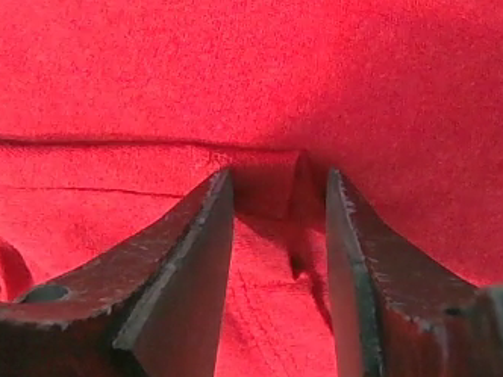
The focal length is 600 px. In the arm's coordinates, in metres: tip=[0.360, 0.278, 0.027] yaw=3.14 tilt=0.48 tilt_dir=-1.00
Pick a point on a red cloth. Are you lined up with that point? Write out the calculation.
Red cloth: pixel (68, 12)
Going straight down, the gripper lands at: (278, 184)
Gap right in the picture ≈ -0.054 m
Gap up in the picture ≈ 0.040 m
Picture right, in the arm's axes = (cos(yaw), sin(yaw)) = (cos(3.14), sin(3.14)) = (-1.000, 0.002)
Picture up, in the arm's axes = (-sin(yaw), cos(yaw)) = (-0.002, -1.000)
Move = gap right × picture right + gap up × picture up = -0.054 × (-1.000, 0.002) + 0.040 × (-0.002, -1.000) = (0.054, -0.040) m
Goal = tip + move = (0.360, 0.278) + (0.054, -0.040) = (0.414, 0.238) m
Length of the move = √(0.054² + (-0.040)²) = 0.067 m
Lined up (within 0.02 m)? 0.067 ≥ 0.02, so no
